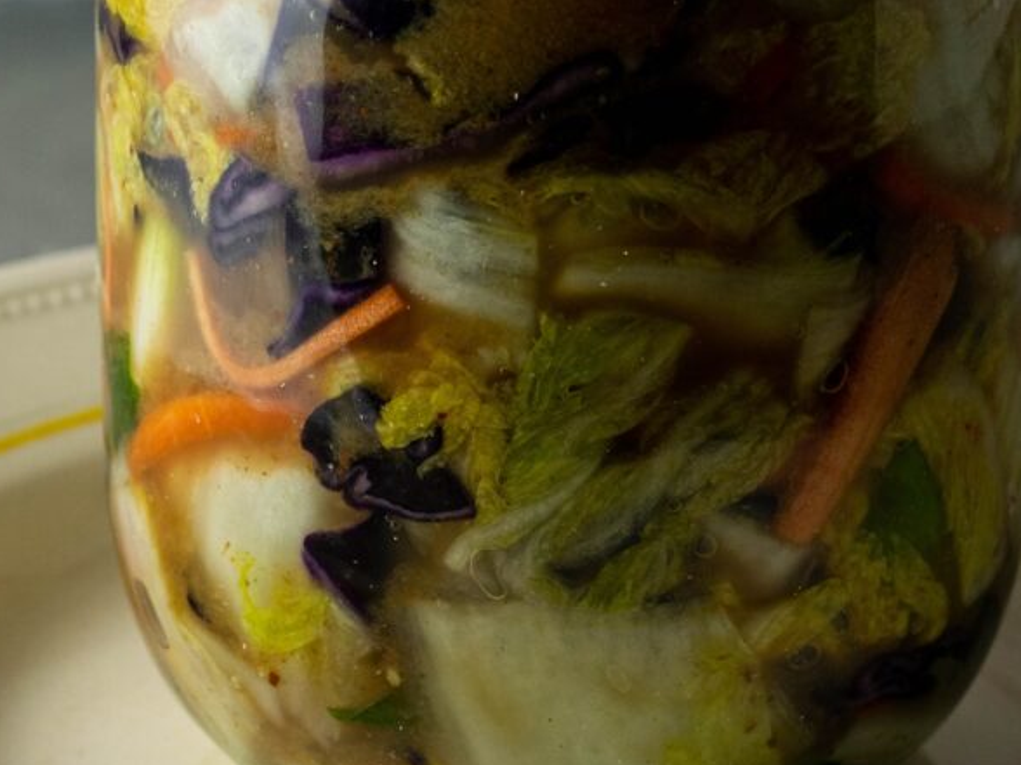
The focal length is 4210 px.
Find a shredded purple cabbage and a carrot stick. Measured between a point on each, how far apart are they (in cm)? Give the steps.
Shredded purple cabbage: pixel (407, 488), depth: about 47.6 cm
Carrot stick: pixel (872, 382), depth: about 47.9 cm
Offset in the image plane: about 5.4 cm
Depth offset = 47.9 - 47.6 = 0.3 cm
Straight-line distance = sqrt(offset in the image plane^2 + depth offset^2) = sqrt(5.4^2 + 0.3^2) = 5.4 cm
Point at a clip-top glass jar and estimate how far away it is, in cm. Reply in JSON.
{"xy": [575, 61], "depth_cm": 45.7}
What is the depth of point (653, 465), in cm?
47.2
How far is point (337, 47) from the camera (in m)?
0.47
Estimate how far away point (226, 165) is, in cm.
47.9
